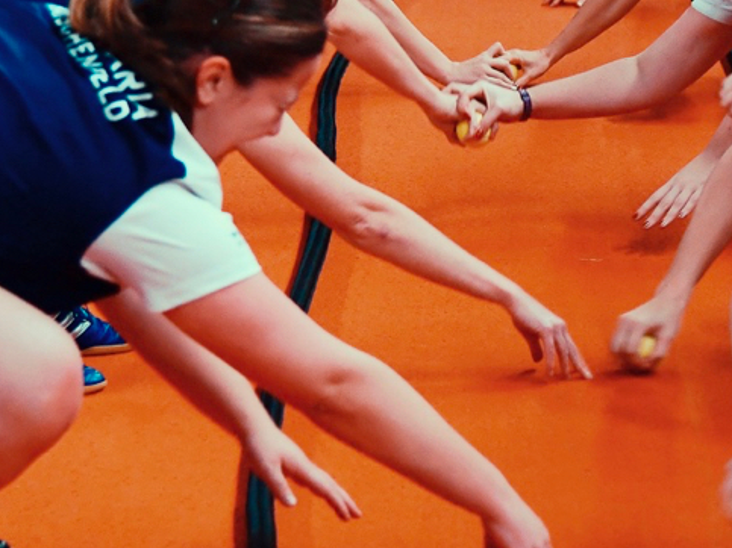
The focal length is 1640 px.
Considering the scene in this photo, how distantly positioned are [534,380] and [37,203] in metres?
1.12

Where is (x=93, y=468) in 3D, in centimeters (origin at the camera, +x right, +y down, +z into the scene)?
(-39, 28, 244)

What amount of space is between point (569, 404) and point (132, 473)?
682 mm

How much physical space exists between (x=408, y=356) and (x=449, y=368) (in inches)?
3.2

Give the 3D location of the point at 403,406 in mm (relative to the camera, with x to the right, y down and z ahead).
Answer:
(42, 145, 1803)

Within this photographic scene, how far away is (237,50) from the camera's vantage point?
175cm

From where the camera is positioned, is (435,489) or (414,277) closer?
(435,489)

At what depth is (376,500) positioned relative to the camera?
233 cm

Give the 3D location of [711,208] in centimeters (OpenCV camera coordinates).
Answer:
(58, -11, 270)

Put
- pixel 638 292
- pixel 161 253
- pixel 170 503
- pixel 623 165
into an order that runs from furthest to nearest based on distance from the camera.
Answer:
pixel 623 165, pixel 638 292, pixel 170 503, pixel 161 253

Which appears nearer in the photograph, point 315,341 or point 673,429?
point 315,341

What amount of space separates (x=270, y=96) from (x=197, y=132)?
3.9 inches

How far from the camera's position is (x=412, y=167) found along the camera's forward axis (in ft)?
11.8

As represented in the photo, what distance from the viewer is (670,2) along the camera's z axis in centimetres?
481

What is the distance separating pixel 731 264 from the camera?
3.12 meters

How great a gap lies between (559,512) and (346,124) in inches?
68.7

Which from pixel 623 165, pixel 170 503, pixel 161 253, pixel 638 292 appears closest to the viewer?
pixel 161 253

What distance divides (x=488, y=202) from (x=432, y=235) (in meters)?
0.93

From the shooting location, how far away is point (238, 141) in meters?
1.87

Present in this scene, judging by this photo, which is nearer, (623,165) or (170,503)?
(170,503)

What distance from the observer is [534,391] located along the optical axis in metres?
2.63

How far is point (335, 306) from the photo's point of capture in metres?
2.94

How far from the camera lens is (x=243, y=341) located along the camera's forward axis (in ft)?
5.75
